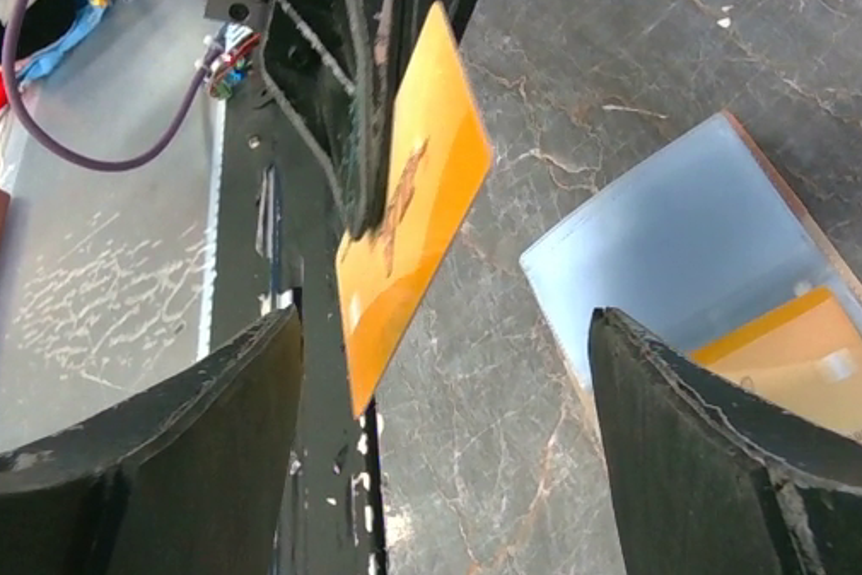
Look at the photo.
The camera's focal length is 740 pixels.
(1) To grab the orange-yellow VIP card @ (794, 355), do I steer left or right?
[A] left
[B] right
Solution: [B]
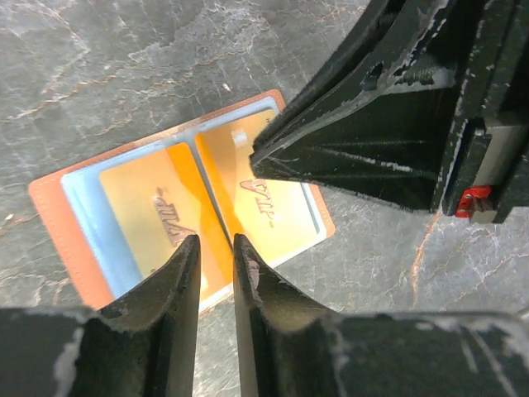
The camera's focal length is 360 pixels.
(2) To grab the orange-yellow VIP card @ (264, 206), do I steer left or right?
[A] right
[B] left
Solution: [A]
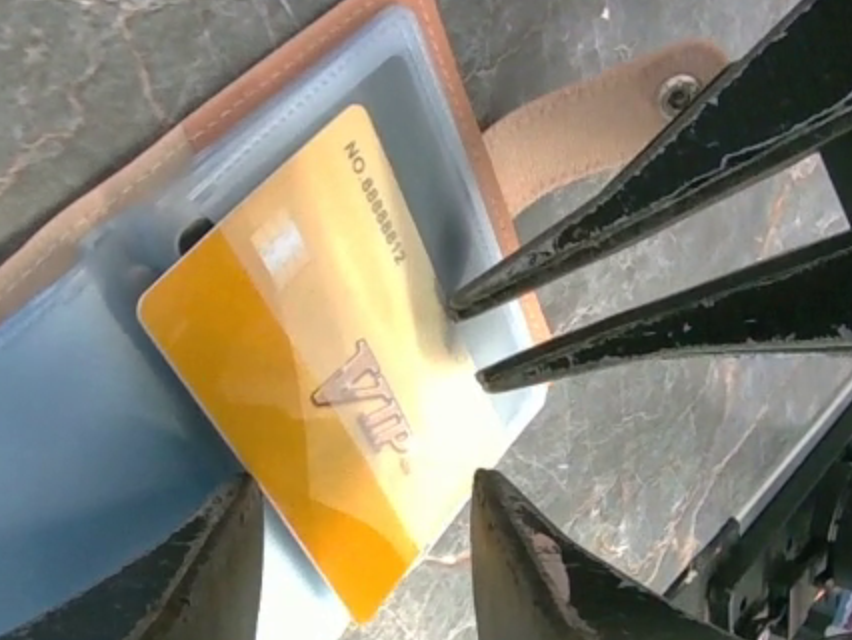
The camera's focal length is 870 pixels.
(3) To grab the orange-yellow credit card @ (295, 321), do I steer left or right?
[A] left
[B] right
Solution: [A]
